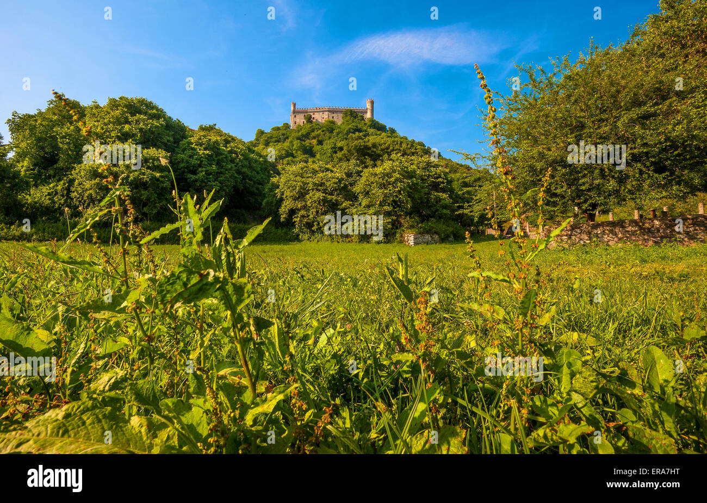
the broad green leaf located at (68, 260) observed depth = 23.5in.
